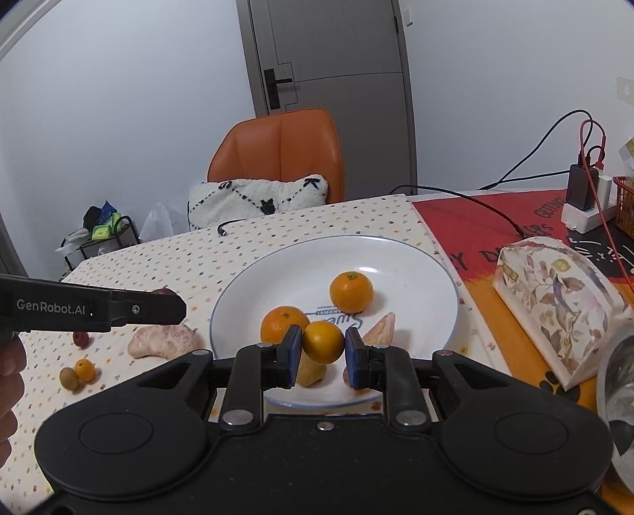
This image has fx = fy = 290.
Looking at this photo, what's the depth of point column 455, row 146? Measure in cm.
116.2 centimeters
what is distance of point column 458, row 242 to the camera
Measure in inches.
14.1 inches
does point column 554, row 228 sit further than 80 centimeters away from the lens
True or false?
false
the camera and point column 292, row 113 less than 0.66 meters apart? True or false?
false
